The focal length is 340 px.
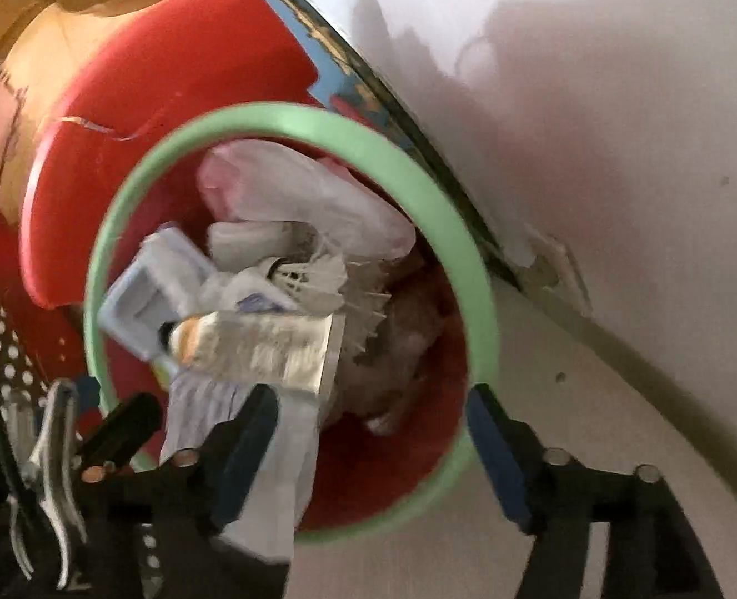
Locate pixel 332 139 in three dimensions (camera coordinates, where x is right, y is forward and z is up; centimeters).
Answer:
(-1.6, 14.2, 7.1)

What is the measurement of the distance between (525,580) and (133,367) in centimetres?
27.8

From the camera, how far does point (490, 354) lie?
0.476ft

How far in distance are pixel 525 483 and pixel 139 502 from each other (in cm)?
9.2

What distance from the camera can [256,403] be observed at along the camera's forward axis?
0.349ft

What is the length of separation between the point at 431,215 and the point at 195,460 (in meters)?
0.12

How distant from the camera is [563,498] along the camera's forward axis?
2.37 inches

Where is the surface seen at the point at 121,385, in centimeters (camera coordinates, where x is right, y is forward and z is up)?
(-19.0, 20.8, -6.5)

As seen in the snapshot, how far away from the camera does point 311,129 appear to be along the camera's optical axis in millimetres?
143

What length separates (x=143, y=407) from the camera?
107mm

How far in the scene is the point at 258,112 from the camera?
0.15 metres

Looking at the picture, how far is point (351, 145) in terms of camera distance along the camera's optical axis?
0.14 m

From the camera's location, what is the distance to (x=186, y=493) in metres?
0.06

